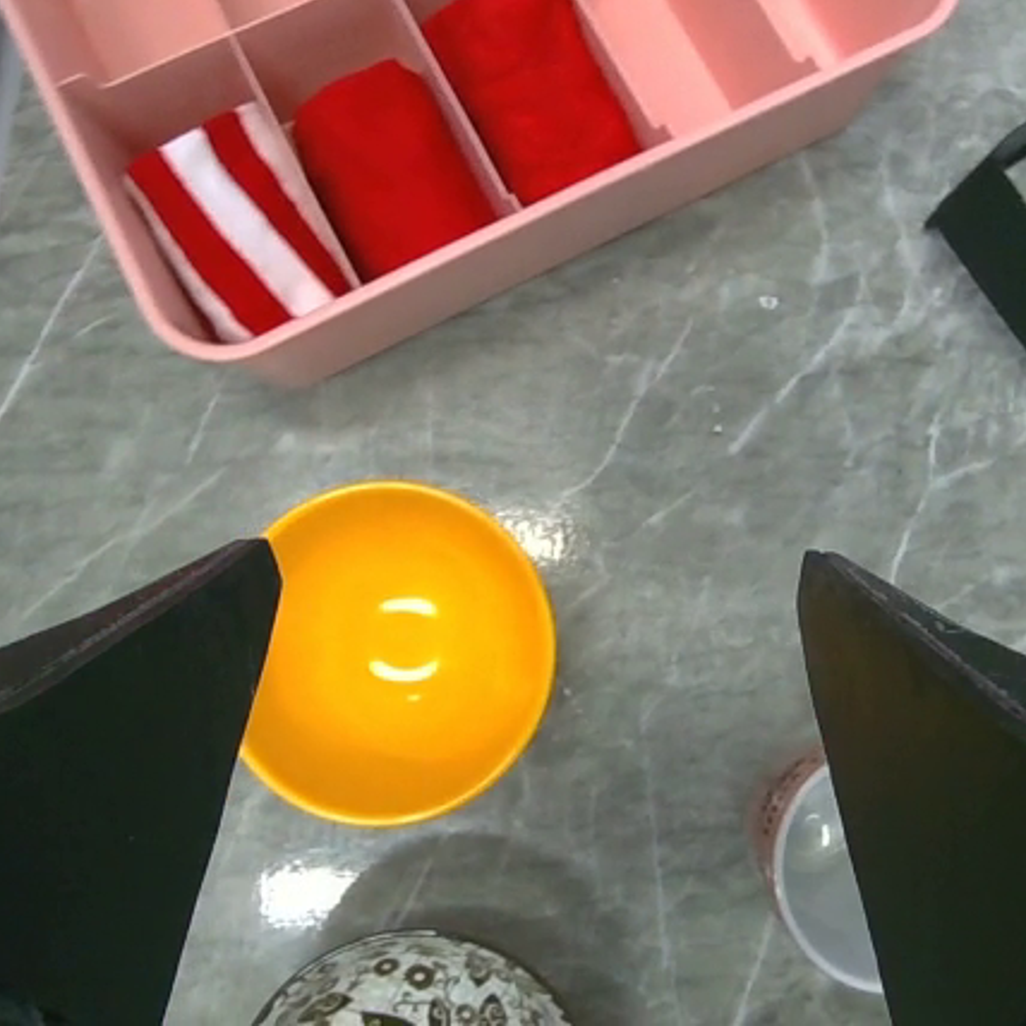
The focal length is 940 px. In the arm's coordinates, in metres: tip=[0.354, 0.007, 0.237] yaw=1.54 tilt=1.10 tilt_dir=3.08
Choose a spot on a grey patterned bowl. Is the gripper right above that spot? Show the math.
Grey patterned bowl: at (401, 976)
Where the gripper would land: (527, 619)
Offset right in the picture ≈ -0.040 m
Offset up in the picture ≈ -0.123 m
Picture right, in the arm's axes = (cos(yaw), sin(yaw)) = (cos(1.54), sin(1.54)) = (0.031, 1.000)
Picture up, in the arm's axes = (-sin(yaw), cos(yaw)) = (-1.000, 0.031)
Move = offset right × picture right + offset up × picture up = -0.040 × (0.031, 1.000) + (-0.123) × (-1.000, 0.031) = (0.122, -0.044) m
New position = tip + move = (0.354, 0.007) + (0.122, -0.044) = (0.476, -0.037) m
Distance to move = √(0.122² + (-0.044)²) = 0.130 m
Lined up (within 0.02 m)? 0.130 ≥ 0.02, so no
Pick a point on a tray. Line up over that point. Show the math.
Tray: at (753, 5)
Where the gripper would land: (527, 619)
Offset right in the picture ≈ 0.080 m
Offset up in the picture ≈ 0.229 m
Picture right, in the arm's axes = (cos(yaw), sin(yaw)) = (cos(1.54), sin(1.54)) = (0.031, 1.000)
Picture up, in the arm's axes = (-sin(yaw), cos(yaw)) = (-1.000, 0.031)
Move = offset right × picture right + offset up × picture up = 0.080 × (0.031, 1.000) + 0.229 × (-1.000, 0.031) = (-0.227, 0.087) m
New position = tip + move = (0.354, 0.007) + (-0.227, 0.087) = (0.127, 0.094) m
Distance to move = √((-0.227)² + 0.087²) = 0.243 m
Lined up already (within 0.02 m)? 0.243 ≥ 0.02, so no
